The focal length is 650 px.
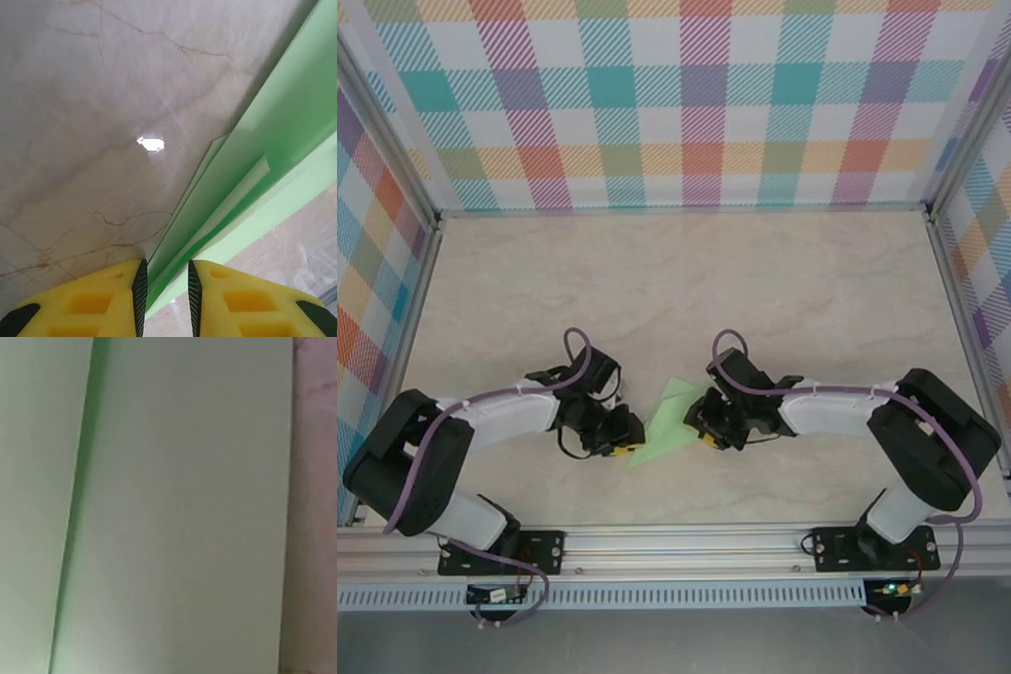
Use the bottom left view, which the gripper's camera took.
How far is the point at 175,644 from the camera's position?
0.10 meters

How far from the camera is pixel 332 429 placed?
64 millimetres

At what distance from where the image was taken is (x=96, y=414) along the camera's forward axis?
0.08m

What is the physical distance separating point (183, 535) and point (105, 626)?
0.093 ft

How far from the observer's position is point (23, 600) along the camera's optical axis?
116 millimetres

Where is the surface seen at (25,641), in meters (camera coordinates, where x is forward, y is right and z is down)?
(0.123, -0.027, 0.026)

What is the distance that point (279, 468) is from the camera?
2.75 inches

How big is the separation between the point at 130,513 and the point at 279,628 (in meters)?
0.03

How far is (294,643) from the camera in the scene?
0.08 metres

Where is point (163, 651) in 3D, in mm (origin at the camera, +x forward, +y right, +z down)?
(99, -1, 22)

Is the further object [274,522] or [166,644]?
[166,644]

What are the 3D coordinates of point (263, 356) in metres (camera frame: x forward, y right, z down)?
(0.065, 0.009, -0.015)

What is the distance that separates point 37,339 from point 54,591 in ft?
0.14

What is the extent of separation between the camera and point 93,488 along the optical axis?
0.09m

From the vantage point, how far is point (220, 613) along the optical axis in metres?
0.09

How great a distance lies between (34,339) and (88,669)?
0.191 ft

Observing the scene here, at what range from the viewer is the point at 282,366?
0.210 feet
